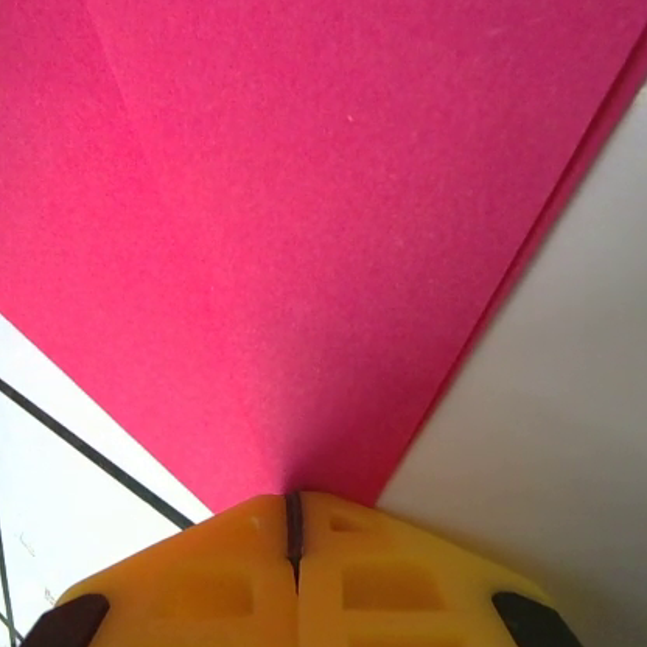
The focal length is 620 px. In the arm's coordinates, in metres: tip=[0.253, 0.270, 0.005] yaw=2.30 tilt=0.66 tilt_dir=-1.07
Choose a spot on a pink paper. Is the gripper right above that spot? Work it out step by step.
Pink paper: at (280, 146)
Where the gripper would land: (306, 522)
Offset right in the picture: about -0.001 m
Offset up in the picture: about 0.056 m
Picture right, in the arm's axes = (cos(yaw), sin(yaw)) = (cos(2.30), sin(2.30)) = (-0.666, 0.746)
Picture up, in the arm's axes = (-sin(yaw), cos(yaw)) = (-0.746, -0.666)
Move = offset right * picture right + offset up * picture up = -0.001 * (-0.666, 0.746) + 0.056 * (-0.746, -0.666) = (-0.041, -0.038) m
Target = tip + move = (0.253, 0.270) + (-0.041, -0.038) = (0.212, 0.232) m
Distance to move = sqrt((-0.041)^2 + (-0.038)^2) = 0.056 m
Lined up (within 0.02 m)? 0.056 >= 0.02, so no
